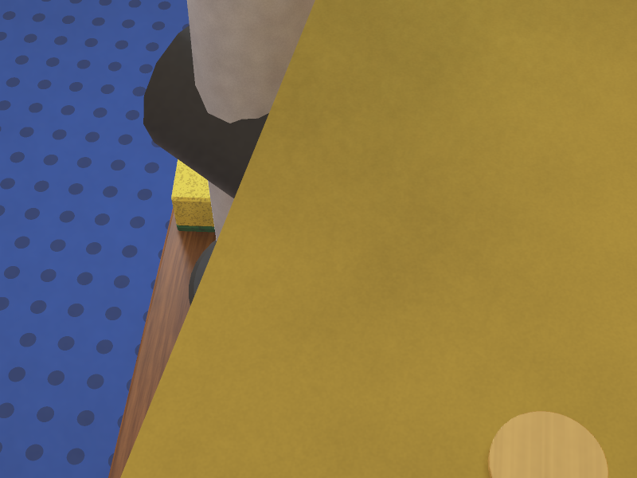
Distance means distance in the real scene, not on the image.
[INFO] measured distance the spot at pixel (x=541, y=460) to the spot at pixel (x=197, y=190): 52 centimetres
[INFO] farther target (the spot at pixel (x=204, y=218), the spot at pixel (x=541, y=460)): the spot at pixel (x=204, y=218)
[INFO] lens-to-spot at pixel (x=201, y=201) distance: 70 centimetres
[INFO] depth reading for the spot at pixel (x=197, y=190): 70 centimetres
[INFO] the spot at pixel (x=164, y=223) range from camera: 154 centimetres
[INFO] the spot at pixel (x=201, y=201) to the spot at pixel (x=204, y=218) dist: 2 centimetres
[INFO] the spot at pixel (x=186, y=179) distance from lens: 71 centimetres
